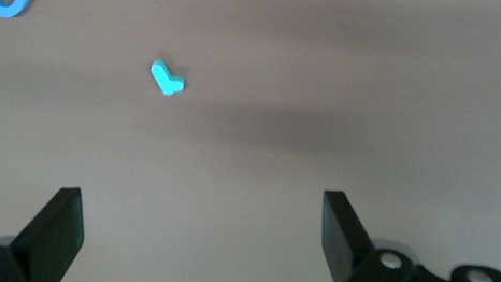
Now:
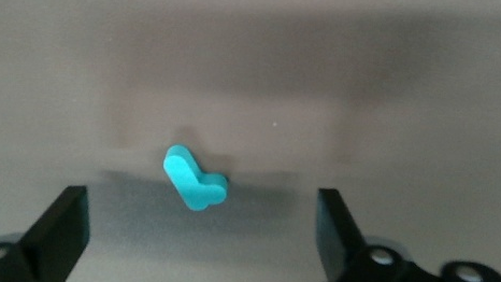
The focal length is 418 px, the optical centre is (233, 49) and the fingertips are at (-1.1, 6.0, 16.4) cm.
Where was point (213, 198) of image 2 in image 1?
[176, 88]
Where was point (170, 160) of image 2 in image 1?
[154, 67]
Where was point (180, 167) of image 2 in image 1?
[159, 71]
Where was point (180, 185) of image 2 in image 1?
[159, 80]
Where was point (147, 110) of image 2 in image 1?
[143, 40]
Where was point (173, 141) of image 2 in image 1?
[156, 57]
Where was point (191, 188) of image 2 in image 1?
[165, 82]
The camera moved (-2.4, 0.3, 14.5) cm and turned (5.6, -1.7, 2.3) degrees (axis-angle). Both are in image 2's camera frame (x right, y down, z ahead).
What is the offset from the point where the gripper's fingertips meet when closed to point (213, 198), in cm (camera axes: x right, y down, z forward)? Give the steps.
In image 1: (176, 88)
Lens distortion: small
With the camera's turn undone = (176, 88) rotated by (-5.6, 1.7, -2.3) degrees = (190, 132)
Shift in y = 132 − 198 = -66 px
Pixels from centre = 132 − 49 = 83 px
Depth = (focal length × move down − pixels from centre × move ahead) / shift = (418 × 0.3 − 83 × 14.5) / (-66) = (125.4 − 1203.5) / (-66) = -1078.1 / (-66) = 16.3 cm
Right of the camera = (x − centre x) × depth / focal length = (213 − 233) × 16.3 / 418 = -0.8 cm
Down from the camera = (y − centre y) × depth / focal length = (198 − 49) × 16.3 / 418 = 5.8 cm
From the fingertips = (right, down, depth) − fingertips = (-0.8, 5.8, 16.3) − (-1.1, 6.0, 16.4) = (0.3, -0.2, -0.1) cm
If I closed now, would that point be between the fingertips? yes
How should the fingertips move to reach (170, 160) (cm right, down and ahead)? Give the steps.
In image 1: (154, 67)
Lens distortion: small
With the camera's turn undone = (154, 67) rotated by (-5.6, 1.7, -2.3) degrees = (168, 111)
Shift in y = 111 − 160 = -49 px
Pixels from centre = 111 − 49 = 62 px
Depth = (focal length × move down − pixels from centre × move ahead) / shift = (418 × 0.3 − 62 × 14.5) / (-49) = (125.4 − 899) / (-49) = -773.6 / (-49) = 15.8 cm
Right of the camera = (x − centre x) × depth / focal length = (170 − 233) × 15.8 / 418 = -2.4 cm
Down from the camera = (y − centre y) × depth / focal length = (160 − 49) × 15.8 / 418 = 4.2 cm
From the fingertips = (right, down, depth) − fingertips = (-2.4, 4.2, 15.8) − (-1.1, 6.0, 16.4) = (-1.3, -1.8, -0.6) cm
If I closed now, would that point be between the fingertips? no
